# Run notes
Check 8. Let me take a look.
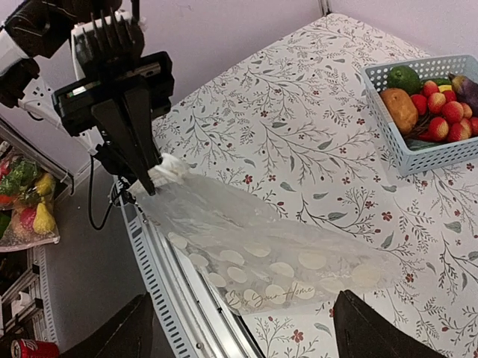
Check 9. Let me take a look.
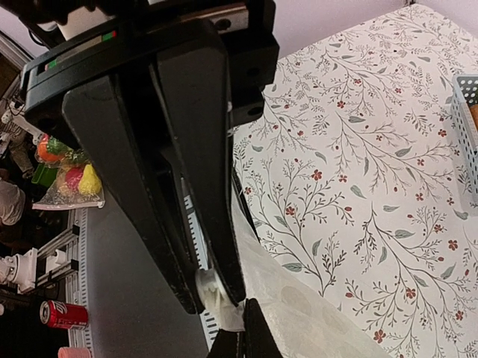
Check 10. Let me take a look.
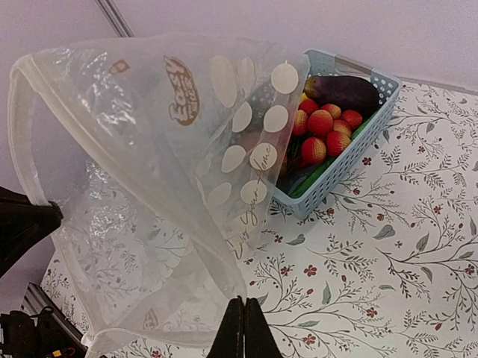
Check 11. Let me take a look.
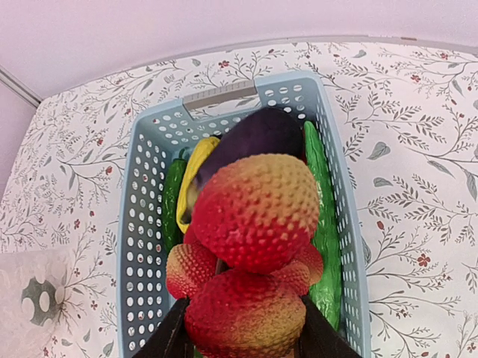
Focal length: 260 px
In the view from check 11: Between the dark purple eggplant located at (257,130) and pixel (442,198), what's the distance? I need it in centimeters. 22.2
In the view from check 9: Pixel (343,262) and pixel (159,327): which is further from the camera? pixel (159,327)
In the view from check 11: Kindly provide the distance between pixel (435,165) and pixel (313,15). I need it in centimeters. 28.6
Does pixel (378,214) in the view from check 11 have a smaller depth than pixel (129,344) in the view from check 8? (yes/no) No.
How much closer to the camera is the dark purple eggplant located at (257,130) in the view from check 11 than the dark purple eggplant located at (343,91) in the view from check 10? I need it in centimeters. 15.0
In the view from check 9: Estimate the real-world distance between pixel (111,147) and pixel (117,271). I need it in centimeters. 55.9
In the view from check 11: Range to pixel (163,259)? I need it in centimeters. 26.9
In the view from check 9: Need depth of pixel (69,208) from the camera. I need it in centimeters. 60.6
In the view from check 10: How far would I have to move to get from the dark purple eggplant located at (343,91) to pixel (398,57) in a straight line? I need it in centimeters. 21.3
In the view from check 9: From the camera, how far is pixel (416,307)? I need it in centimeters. 26.2
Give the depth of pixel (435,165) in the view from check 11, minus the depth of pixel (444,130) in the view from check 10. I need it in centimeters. -12.3
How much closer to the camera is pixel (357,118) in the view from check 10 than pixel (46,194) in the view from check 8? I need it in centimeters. 23.4
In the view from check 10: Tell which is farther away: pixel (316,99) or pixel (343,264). pixel (316,99)
